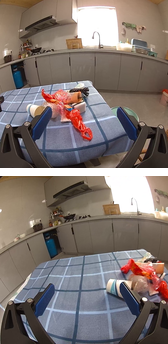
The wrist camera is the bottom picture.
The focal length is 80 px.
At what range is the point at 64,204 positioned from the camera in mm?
1898

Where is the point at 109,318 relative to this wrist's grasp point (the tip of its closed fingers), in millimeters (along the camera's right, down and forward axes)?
(74, 147, 62)

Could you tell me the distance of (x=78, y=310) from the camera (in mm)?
239

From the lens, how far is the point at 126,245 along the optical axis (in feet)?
3.887

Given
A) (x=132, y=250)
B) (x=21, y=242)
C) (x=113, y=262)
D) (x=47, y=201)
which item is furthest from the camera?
(x=47, y=201)

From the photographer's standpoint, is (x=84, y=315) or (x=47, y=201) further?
(x=47, y=201)

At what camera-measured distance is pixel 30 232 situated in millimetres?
1620

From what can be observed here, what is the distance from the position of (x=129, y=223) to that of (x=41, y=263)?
4.140 ft

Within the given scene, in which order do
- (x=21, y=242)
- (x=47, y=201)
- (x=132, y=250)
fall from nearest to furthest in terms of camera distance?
(x=132, y=250), (x=21, y=242), (x=47, y=201)

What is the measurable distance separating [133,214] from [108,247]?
38.16 inches

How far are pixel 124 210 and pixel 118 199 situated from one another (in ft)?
0.949

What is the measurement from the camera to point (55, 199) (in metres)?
1.564

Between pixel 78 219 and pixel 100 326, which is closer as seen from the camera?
pixel 100 326

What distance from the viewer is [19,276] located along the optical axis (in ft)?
3.547

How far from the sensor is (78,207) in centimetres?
177.7

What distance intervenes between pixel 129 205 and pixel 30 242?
2.112m

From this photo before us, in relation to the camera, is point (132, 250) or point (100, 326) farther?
point (132, 250)

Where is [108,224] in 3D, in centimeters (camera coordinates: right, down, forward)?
(39.7, -57.8, 117.2)

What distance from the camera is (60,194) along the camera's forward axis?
4.287ft

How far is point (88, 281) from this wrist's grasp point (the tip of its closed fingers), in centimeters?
24.7

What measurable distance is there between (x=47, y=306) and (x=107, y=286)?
0.825 ft

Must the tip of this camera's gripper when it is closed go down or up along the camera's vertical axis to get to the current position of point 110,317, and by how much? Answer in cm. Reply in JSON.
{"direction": "down", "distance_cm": 14.6}

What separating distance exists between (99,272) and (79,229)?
1.288 metres

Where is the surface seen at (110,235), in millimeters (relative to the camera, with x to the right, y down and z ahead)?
(441, -419, 1248)

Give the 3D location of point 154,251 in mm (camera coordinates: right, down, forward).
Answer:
(1172, -139, 947)

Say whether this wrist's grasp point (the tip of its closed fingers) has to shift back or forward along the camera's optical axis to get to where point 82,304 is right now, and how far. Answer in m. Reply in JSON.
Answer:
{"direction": "forward", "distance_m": 0.132}

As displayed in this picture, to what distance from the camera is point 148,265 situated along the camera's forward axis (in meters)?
0.263
